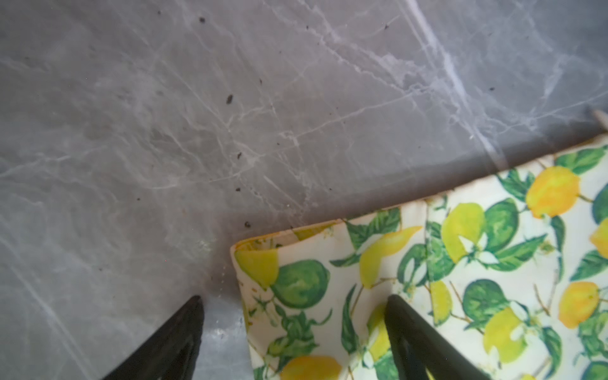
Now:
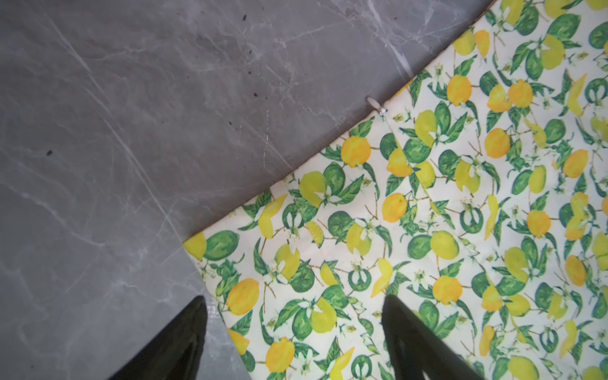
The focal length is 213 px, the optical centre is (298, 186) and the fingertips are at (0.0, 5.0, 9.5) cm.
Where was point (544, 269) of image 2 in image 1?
out of view
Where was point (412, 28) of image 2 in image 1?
[521, 106]
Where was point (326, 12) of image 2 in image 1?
[369, 83]
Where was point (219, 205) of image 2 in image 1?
out of view
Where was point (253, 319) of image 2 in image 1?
out of view
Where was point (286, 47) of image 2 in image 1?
[299, 146]
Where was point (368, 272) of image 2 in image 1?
out of view
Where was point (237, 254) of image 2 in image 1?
out of view
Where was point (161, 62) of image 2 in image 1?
[95, 177]
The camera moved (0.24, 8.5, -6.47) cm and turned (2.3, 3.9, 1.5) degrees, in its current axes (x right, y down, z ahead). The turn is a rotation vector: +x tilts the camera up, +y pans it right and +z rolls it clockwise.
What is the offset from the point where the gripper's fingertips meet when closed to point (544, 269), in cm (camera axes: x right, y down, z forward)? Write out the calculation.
Same point in image 1: out of view, so can't triangulate
Depth by eye ≈ 18.9 cm
Right of the camera ≈ 21.9 cm
Down from the camera ≈ 6.9 cm
From the fingertips = (right, down, depth) − fingertips = (21.9, 6.9, 18.9) − (0.0, 5.0, 9.5) = (21.9, 1.9, 9.4) cm
Would the fingertips close on that exact spot? no
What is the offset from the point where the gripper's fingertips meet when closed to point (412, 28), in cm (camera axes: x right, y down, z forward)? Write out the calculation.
Same point in image 1: (521, 106)
Lens distortion: small, but non-square pixels can throw off triangulation
Depth by eye ≈ 16.9 cm
Right of the camera ≈ 9.1 cm
Down from the camera ≈ -11.7 cm
From the fingertips = (right, down, depth) − fingertips = (9.1, -11.7, 16.9) − (0.0, 5.0, 9.5) = (9.1, -16.7, 7.4) cm
Would the fingertips close on that exact spot? no
